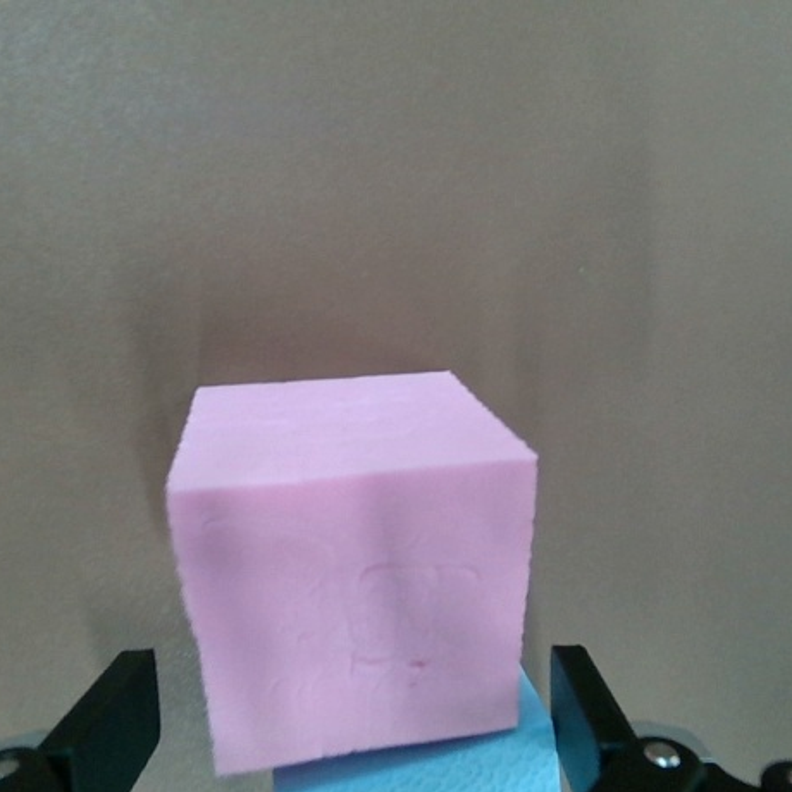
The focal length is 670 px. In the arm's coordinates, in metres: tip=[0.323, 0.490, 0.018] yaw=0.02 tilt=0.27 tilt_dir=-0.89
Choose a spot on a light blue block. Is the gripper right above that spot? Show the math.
Light blue block: pixel (488, 779)
Where the gripper would land: (354, 658)
Offset right in the picture: about 0.023 m
Offset up in the picture: about -0.003 m
Picture right, in the arm's axes = (cos(yaw), sin(yaw)) = (cos(0.02), sin(0.02)) = (1.000, 0.020)
Picture up, in the arm's axes = (-sin(yaw), cos(yaw)) = (-0.020, 1.000)
Move = offset right * picture right + offset up * picture up = 0.023 * (1.000, 0.020) + (-0.003) * (-0.020, 1.000) = (0.023, -0.003) m
Target = tip + move = (0.323, 0.490) + (0.023, -0.003) = (0.346, 0.487) m
Length of the move = sqrt(0.023^2 + (-0.003)^2) = 0.023 m
Lined up (within 0.02 m)? 0.023 >= 0.02, so no
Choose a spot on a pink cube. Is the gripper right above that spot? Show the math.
Pink cube: pixel (350, 515)
Where the gripper would land: (354, 658)
Offset right in the picture: about -0.004 m
Offset up in the picture: about 0.060 m
Picture right, in the arm's axes = (cos(yaw), sin(yaw)) = (cos(0.02), sin(0.02)) = (1.000, 0.020)
Picture up, in the arm's axes = (-sin(yaw), cos(yaw)) = (-0.020, 1.000)
Move = offset right * picture right + offset up * picture up = -0.004 * (1.000, 0.020) + 0.060 * (-0.020, 1.000) = (-0.005, 0.060) m
Target = tip + move = (0.323, 0.490) + (-0.005, 0.060) = (0.318, 0.550) m
Length of the move = sqrt((-0.005)^2 + 0.060^2) = 0.060 m
Lined up (within 0.02 m)? 0.060 >= 0.02, so no
